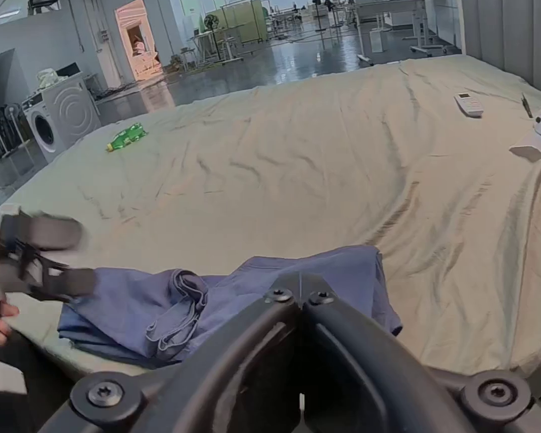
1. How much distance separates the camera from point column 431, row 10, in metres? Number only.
2.950
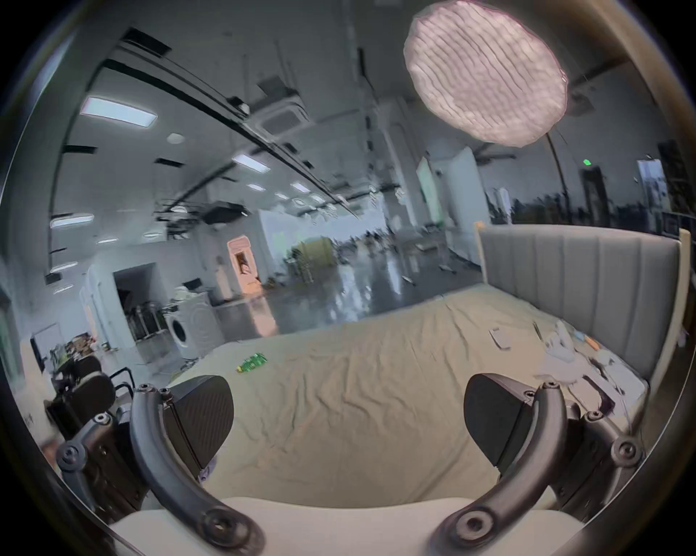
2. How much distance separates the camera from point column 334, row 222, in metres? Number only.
7.579
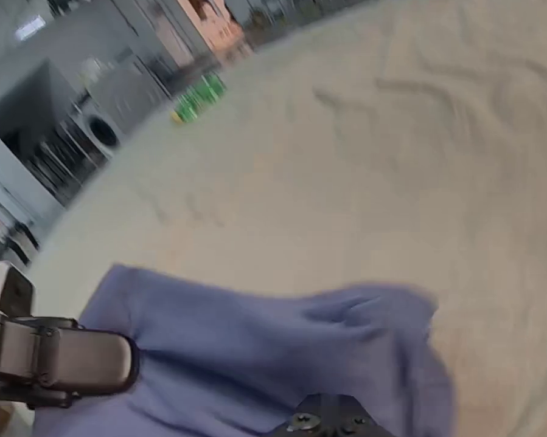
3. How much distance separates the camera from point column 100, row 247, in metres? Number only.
0.548
